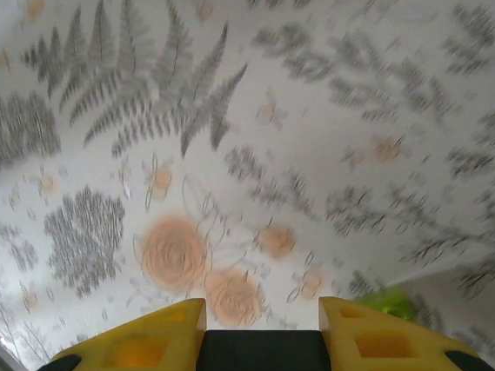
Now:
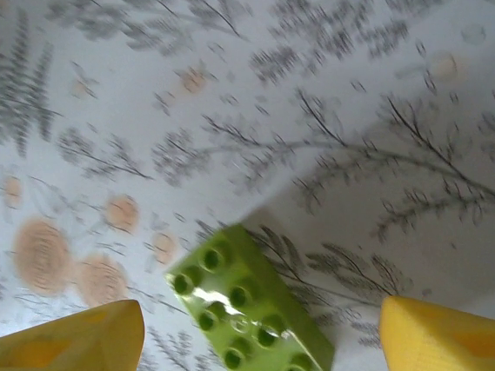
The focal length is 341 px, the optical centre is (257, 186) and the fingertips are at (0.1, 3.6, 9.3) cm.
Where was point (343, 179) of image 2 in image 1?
out of view
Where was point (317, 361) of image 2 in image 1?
out of view
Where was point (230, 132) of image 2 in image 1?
[410, 206]
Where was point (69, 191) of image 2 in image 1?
[224, 203]
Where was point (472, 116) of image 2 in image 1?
out of view
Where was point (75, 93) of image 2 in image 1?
[260, 118]
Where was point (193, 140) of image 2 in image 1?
[371, 200]
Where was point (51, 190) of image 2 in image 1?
[205, 196]
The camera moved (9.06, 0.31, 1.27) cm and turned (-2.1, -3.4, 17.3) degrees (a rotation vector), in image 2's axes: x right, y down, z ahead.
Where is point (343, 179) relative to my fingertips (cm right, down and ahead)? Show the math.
Same point in image 1: out of view, so can't triangulate
Depth: about 12.7 cm
Right of the camera = (x - centre x) * depth / focal length = (343 - 257) * 12.7 / 341 = 3.2 cm
Down from the camera = (y - centre y) * depth / focal length = (179 - 186) * 12.7 / 341 = -0.3 cm
Offset = (right, down, depth) - fingertips = (3.2, -0.3, 12.7) - (0.1, 3.6, 9.3) = (3.1, -3.9, 3.4) cm
Between the fingers? no
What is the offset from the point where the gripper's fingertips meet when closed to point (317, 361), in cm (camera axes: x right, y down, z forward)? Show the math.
Same point in image 1: out of view, so can't triangulate
Depth: about 11.5 cm
Right of the camera = (x - centre x) * depth / focal length = (317 - 257) * 11.5 / 341 = 2.0 cm
Down from the camera = (y - centre y) * depth / focal length = (361 - 186) * 11.5 / 341 = 5.9 cm
Offset = (right, down, depth) - fingertips = (2.0, 5.9, 11.5) - (0.1, 3.6, 9.3) = (1.9, 2.3, 2.2) cm
Between the fingers? no
